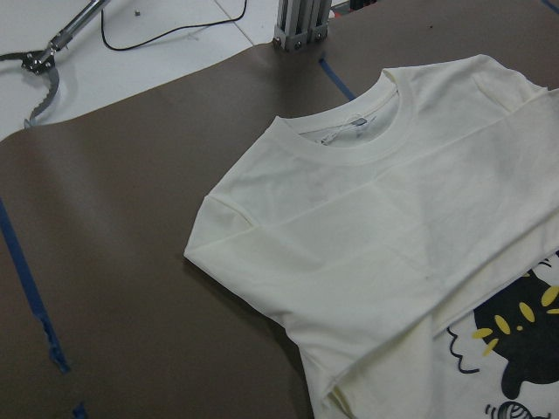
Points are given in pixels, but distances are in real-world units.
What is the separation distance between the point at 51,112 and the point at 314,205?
1.360 feet

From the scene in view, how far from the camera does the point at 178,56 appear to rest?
650 millimetres

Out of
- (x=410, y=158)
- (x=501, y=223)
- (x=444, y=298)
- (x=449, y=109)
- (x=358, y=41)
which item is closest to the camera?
(x=444, y=298)

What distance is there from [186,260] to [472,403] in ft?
0.924

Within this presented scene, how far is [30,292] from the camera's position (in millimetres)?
357

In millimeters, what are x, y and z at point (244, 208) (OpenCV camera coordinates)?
(-36, -4, 415)

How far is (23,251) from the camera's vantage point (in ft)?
1.226

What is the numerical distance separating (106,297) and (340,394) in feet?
0.720

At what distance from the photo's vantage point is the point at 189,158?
0.438 meters

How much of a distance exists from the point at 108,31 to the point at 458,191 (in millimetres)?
590

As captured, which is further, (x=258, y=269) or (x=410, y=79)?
(x=410, y=79)

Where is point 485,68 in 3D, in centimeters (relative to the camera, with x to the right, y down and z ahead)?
(27.2, -19.0, 53.7)

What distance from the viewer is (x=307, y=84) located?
504 millimetres

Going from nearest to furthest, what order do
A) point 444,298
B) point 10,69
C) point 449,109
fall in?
point 444,298 < point 449,109 < point 10,69

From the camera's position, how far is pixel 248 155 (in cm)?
44.5

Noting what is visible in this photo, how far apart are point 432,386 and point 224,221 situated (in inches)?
9.42

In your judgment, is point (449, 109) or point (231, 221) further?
point (449, 109)

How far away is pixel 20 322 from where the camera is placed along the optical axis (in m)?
0.345

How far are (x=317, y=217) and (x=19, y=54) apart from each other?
51.6 cm

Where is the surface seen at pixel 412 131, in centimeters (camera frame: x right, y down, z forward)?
(15.7, -9.6, 48.2)

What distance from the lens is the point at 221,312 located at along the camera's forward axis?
36.5cm

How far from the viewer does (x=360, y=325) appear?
0.365m
